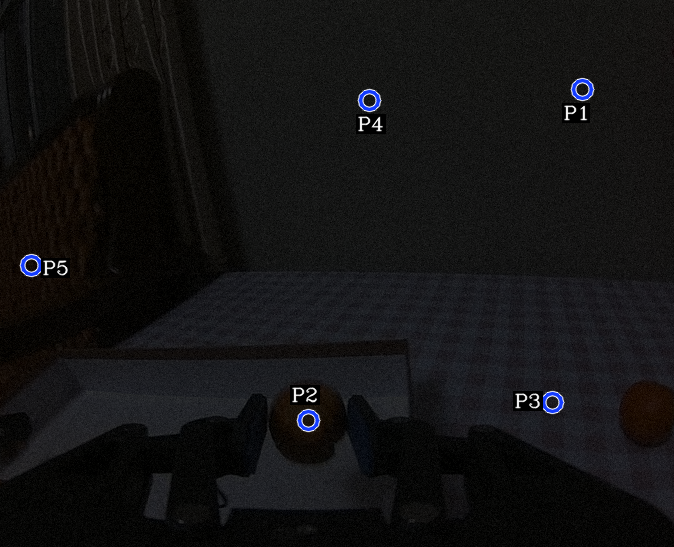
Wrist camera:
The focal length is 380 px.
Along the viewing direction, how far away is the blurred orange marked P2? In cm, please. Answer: Estimated at 12.0 cm.
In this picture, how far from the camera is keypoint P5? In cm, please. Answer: Close to 64.7 cm.
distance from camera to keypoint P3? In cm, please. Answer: The camera is 22.3 cm from keypoint P3.
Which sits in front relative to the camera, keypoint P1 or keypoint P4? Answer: That would be keypoint P1.
